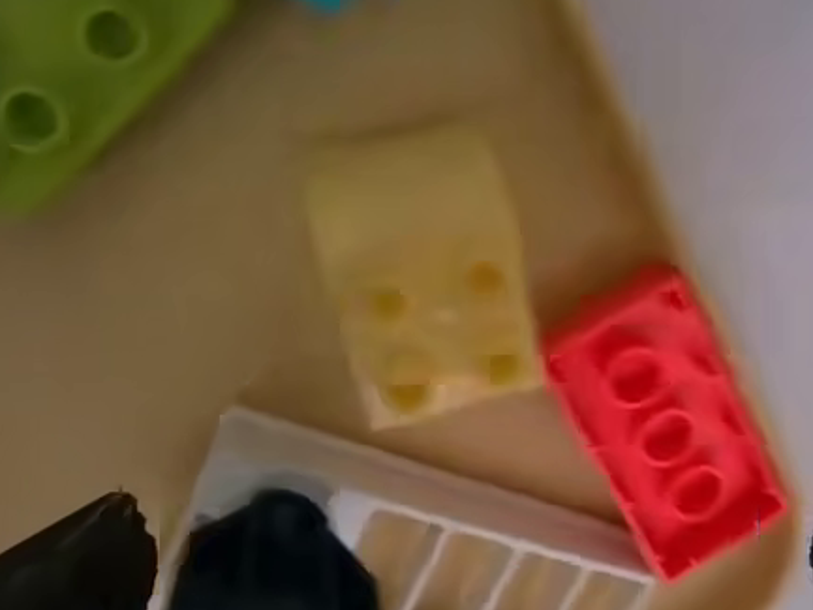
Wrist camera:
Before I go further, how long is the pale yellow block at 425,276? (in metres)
0.052

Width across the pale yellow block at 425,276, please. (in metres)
0.036

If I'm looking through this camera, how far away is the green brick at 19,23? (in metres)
0.102

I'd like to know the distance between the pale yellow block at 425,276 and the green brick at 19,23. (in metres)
0.072

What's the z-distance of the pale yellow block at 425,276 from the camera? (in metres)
0.132

